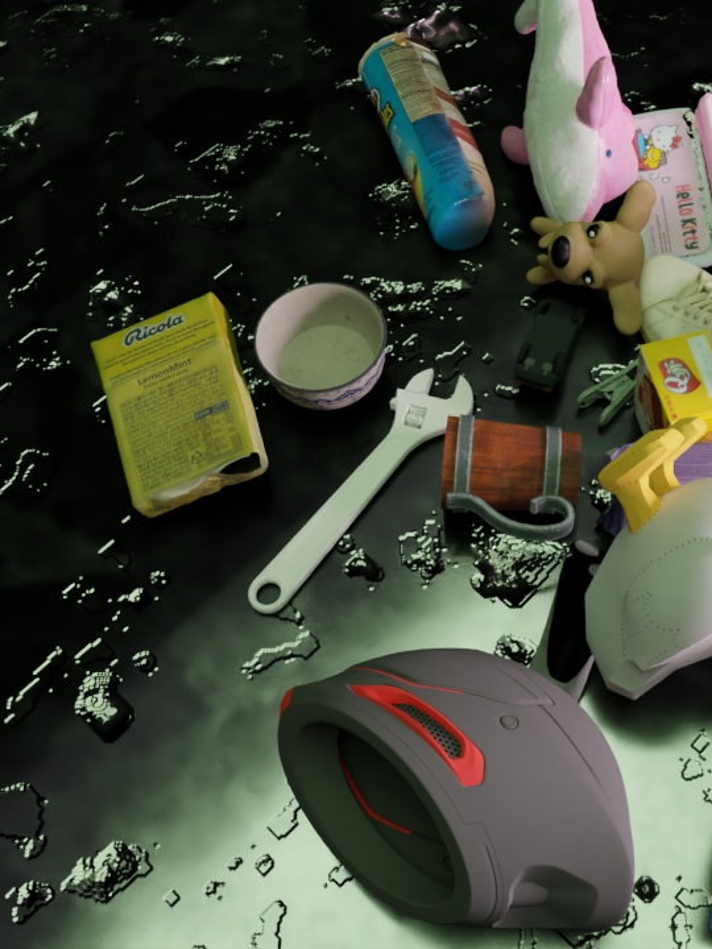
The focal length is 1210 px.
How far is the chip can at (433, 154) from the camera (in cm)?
118.2
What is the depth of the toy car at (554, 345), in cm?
108.9
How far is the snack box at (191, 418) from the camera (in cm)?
104.9
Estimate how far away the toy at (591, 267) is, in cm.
109.0
